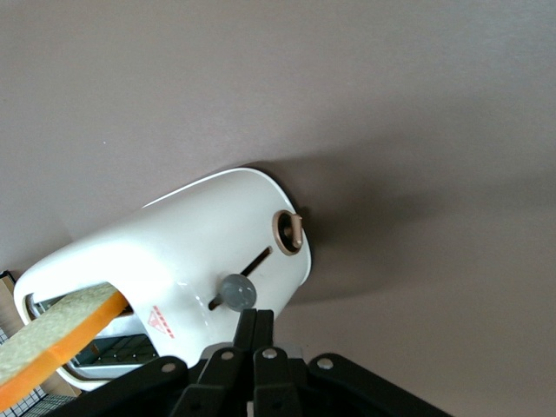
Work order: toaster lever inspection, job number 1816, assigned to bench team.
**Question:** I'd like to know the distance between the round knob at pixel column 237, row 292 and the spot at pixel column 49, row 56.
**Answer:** around 38.4 cm

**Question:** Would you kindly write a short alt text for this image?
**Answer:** A robot gripper close to a white toaster on a plain surface.

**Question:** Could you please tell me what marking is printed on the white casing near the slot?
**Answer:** There is a small red triangular symbol with red markings beside it.

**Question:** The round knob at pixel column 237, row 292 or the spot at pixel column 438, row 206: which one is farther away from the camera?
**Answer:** the spot at pixel column 438, row 206

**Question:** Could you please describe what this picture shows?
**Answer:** A glossy white toaster with a bread-like slice sticking out of its slot sits on a plain greyish-brown surface, with a black gripper at the bottom edge of the view.

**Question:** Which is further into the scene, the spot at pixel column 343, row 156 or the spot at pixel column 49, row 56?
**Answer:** the spot at pixel column 49, row 56

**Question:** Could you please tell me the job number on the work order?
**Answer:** Job number 1816.

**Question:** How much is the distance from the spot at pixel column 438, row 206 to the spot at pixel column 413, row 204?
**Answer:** around 1.8 cm

